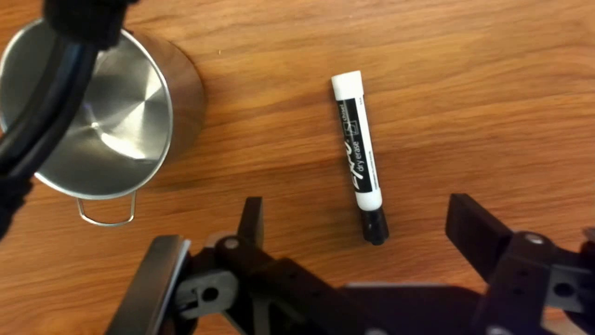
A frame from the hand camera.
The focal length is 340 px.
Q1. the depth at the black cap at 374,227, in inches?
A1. 9.4 inches.

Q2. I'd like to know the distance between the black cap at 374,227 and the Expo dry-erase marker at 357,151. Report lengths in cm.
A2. 5.7 centimeters.

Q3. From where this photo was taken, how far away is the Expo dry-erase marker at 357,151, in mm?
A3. 222 millimeters.

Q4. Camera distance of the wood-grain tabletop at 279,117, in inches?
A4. 9.4 inches.

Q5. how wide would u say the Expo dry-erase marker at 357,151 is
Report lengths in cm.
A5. 1.7 centimeters.

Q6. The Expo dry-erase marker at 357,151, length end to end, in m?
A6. 0.121 meters.

